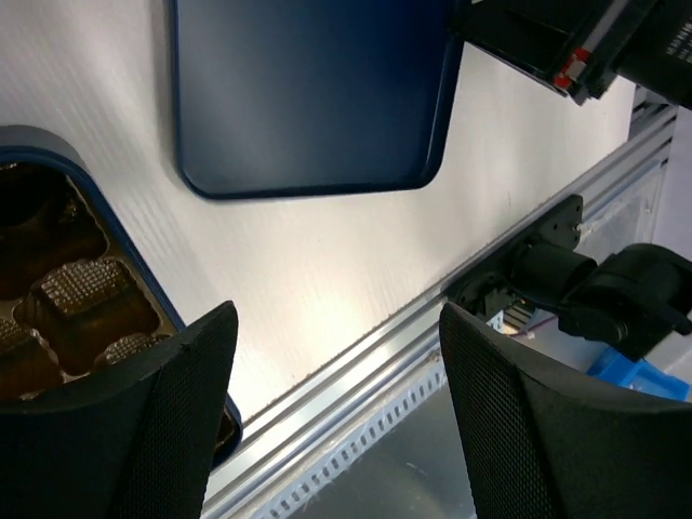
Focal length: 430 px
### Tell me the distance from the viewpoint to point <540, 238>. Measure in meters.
Estimated at 0.423 meters.

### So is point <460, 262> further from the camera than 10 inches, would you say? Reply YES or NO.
YES

